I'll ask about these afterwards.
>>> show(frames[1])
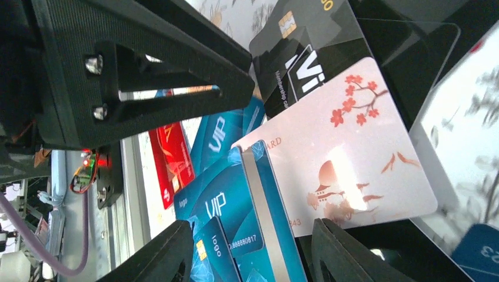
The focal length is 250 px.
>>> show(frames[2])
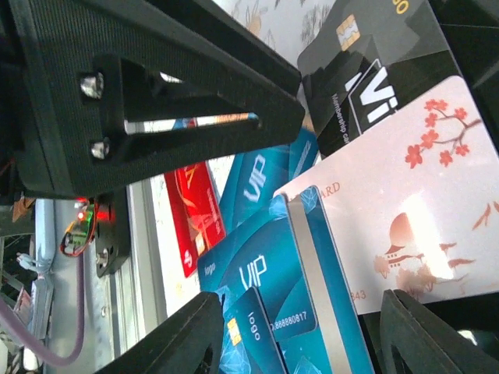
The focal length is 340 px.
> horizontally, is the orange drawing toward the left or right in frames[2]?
Right.
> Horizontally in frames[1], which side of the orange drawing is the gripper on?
Left.
